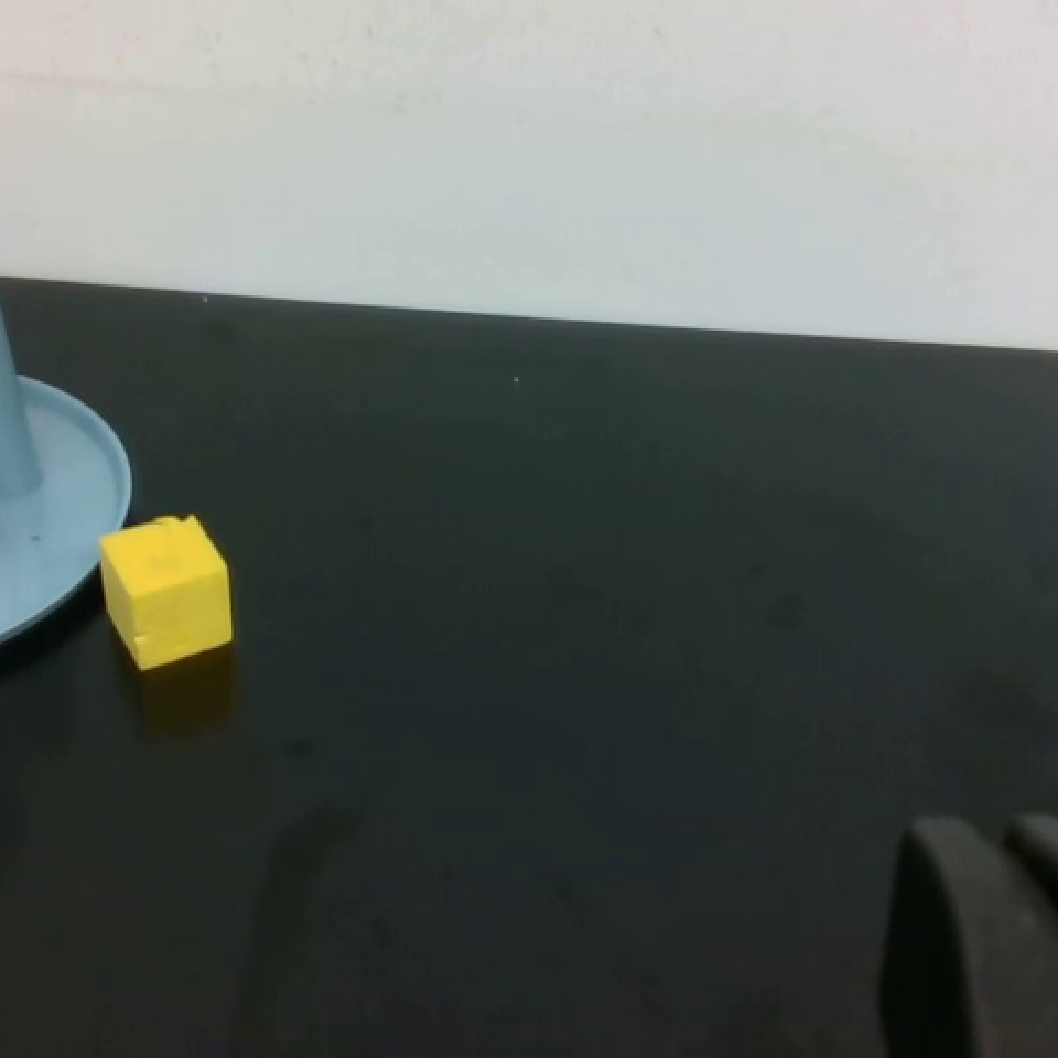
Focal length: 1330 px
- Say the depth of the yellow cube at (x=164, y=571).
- 44.0 cm
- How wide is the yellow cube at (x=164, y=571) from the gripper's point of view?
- 4.4 cm
